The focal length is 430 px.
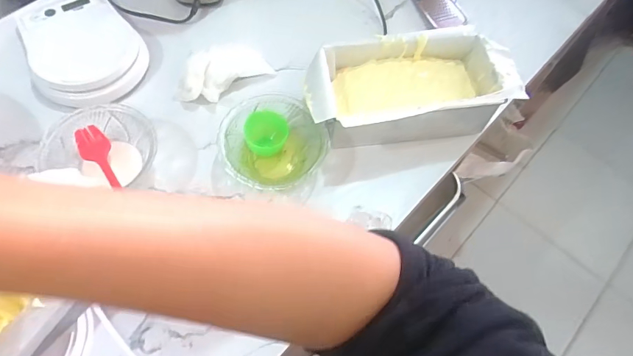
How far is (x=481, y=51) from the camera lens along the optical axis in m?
0.55

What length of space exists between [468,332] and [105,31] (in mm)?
564

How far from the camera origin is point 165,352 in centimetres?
42.2

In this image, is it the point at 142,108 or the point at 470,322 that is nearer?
the point at 470,322

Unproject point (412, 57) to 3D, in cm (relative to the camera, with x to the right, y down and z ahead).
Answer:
(12.6, -15.8, 55.8)

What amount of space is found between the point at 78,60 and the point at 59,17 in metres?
0.11

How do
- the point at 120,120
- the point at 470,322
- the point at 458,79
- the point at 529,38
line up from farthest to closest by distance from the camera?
the point at 529,38 > the point at 458,79 > the point at 120,120 > the point at 470,322

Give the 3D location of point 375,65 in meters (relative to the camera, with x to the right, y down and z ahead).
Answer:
(0.077, -0.147, 0.557)

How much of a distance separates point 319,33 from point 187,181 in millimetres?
310

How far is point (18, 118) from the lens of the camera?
532 mm

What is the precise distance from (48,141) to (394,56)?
0.42 meters

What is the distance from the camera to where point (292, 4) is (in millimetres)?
658

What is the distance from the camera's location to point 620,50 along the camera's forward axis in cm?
181.2

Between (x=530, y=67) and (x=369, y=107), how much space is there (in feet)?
0.90

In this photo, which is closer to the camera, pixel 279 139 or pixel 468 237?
pixel 279 139

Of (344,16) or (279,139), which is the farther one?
(344,16)

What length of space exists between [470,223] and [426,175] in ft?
3.51

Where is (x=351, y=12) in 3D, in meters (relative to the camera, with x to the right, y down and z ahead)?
(0.054, -0.255, 0.655)

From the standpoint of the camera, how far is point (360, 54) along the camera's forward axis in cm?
54.8

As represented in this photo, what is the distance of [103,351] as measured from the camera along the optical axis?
1.294 feet

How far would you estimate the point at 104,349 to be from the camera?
39.6 centimetres

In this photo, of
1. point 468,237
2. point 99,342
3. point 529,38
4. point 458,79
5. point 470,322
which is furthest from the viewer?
point 468,237

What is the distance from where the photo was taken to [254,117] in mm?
517
